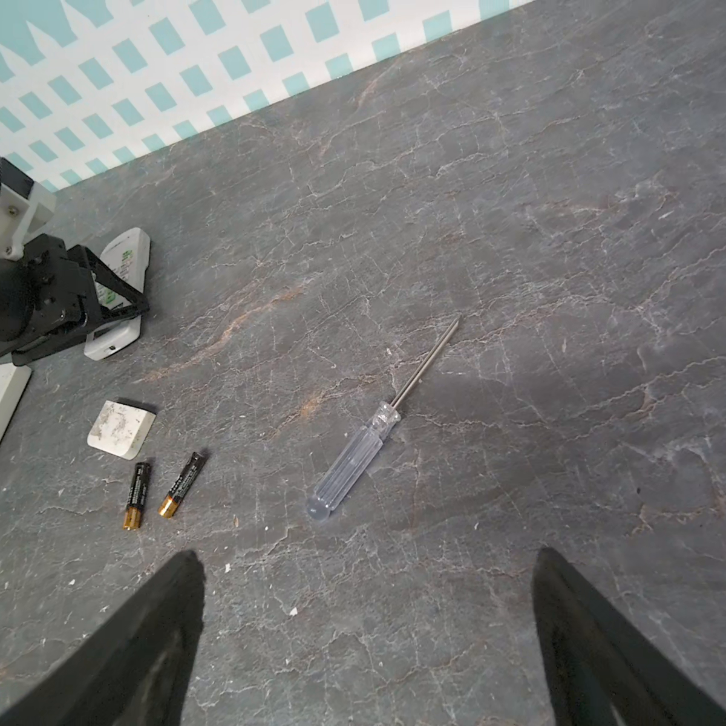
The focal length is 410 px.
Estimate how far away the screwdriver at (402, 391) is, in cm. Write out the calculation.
Actual span ≈ 14.6 cm
Endpoints: (311, 517), (455, 319)
Span in the image = √((455 - 311)² + (517 - 319)²) = 245 px
Depth = focal length × actual span / span in the image = 410 × 14.6 / 245 = 24.4 cm
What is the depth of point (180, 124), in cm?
57.2
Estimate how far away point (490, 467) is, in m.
0.219
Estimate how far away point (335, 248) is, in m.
0.339
